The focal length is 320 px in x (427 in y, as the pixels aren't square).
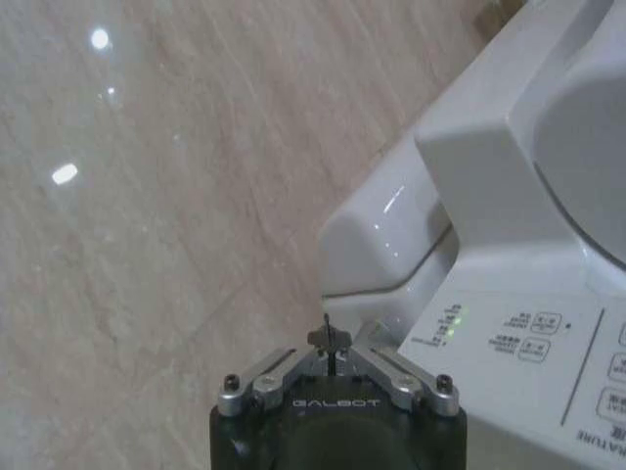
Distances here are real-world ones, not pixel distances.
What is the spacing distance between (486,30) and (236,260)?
23.53 inches

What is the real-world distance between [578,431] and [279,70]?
41.4cm

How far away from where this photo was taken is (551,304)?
6.89 inches

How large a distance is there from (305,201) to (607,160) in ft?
1.006

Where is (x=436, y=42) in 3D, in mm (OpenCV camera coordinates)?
(219, -268, 569)

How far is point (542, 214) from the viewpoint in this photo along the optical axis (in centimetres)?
19.3

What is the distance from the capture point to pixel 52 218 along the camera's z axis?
267 millimetres

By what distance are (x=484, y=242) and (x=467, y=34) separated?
1.661ft

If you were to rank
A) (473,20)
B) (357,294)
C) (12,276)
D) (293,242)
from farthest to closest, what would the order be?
(473,20) > (293,242) > (357,294) > (12,276)

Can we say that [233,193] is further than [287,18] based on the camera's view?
No

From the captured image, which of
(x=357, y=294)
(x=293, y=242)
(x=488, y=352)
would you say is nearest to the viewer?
(x=488, y=352)

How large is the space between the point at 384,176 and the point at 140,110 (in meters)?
0.259

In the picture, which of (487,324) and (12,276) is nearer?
(487,324)

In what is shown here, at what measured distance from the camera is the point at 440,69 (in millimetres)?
563

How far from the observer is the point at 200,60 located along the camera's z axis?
0.382 m

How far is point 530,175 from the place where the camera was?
0.188 m

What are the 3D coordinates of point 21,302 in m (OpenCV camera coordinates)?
(-0.230, 0.036, 0.245)

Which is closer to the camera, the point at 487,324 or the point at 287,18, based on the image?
the point at 487,324

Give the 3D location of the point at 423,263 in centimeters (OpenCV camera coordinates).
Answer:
(9.8, 1.6, 29.0)

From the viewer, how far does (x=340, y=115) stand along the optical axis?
46.7 centimetres

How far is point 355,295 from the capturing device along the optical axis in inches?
13.44

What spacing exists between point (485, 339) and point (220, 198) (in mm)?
294

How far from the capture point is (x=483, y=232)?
0.756 ft
